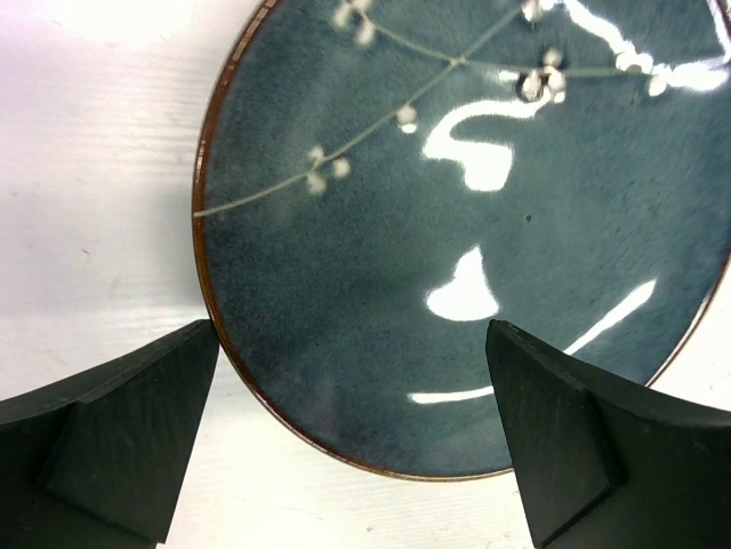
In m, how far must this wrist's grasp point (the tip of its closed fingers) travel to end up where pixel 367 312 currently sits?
0.026

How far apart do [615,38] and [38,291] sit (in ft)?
0.748

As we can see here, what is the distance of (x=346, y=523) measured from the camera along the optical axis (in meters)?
0.232

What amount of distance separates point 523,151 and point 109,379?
15.2 cm

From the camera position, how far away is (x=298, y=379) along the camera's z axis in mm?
163

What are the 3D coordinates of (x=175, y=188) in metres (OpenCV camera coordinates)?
(-0.072, -0.034, 0.166)

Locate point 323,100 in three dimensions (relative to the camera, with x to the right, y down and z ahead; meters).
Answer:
(-0.015, -0.058, 0.144)

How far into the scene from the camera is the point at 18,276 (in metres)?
0.165

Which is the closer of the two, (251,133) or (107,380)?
(107,380)

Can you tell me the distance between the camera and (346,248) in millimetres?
166

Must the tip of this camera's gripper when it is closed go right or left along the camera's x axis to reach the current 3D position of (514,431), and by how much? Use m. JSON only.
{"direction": "right", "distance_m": 0.046}

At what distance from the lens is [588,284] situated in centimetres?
18.7

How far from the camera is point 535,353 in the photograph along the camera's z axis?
0.108m

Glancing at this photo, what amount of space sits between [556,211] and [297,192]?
0.103m

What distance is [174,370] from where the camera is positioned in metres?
0.117

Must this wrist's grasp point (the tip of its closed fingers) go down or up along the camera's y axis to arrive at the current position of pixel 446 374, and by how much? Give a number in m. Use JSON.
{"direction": "down", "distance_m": 0.022}

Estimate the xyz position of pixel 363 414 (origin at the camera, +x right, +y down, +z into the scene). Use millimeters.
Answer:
(-2, 51, 170)

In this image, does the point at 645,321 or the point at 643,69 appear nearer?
the point at 643,69

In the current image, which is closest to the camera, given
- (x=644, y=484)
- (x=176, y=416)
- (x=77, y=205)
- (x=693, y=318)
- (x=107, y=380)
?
(x=644, y=484)

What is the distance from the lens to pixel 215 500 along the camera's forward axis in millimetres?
212

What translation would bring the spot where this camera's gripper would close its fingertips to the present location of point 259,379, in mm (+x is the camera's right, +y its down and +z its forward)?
(-32, 18, 6)

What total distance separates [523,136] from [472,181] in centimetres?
2.5

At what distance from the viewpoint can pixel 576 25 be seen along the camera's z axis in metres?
0.148

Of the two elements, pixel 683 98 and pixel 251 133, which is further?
pixel 683 98

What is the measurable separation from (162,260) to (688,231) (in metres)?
0.209

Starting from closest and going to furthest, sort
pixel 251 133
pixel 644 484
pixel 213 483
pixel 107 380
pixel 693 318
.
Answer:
pixel 644 484 < pixel 107 380 < pixel 251 133 < pixel 693 318 < pixel 213 483

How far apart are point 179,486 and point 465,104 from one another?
0.150 meters
